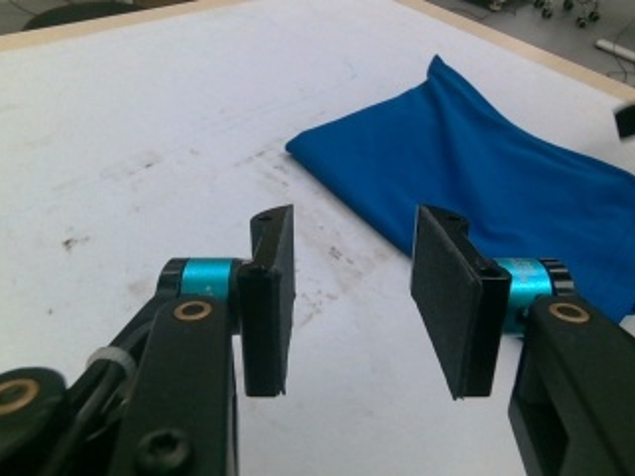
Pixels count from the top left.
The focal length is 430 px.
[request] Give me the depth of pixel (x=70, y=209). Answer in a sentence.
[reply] The camera sees pixel (x=70, y=209) at a depth of 25.2 centimetres.
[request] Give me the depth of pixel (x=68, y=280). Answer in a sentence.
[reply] The distance from the camera to pixel (x=68, y=280) is 21.8 centimetres.
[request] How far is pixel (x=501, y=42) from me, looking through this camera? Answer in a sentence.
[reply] Pixel (x=501, y=42) is at a depth of 51.0 centimetres.
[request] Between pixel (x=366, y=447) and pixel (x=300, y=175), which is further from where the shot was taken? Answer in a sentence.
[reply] Comparing pixel (x=300, y=175) with pixel (x=366, y=447), the object at greater depth is pixel (x=300, y=175).
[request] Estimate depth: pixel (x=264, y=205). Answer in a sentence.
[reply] From the viewpoint of this photo, pixel (x=264, y=205) is 27.1 centimetres away.
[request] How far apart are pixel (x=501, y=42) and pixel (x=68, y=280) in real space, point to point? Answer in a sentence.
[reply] The 3D distance between pixel (x=501, y=42) and pixel (x=68, y=280) comes to 52.0 centimetres.
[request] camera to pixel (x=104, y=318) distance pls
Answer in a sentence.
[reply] Pixel (x=104, y=318) appears at a camera distance of 20.6 centimetres.
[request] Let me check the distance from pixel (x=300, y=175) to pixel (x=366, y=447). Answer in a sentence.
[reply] Going straight from pixel (x=300, y=175) to pixel (x=366, y=447) covers 17.8 centimetres.
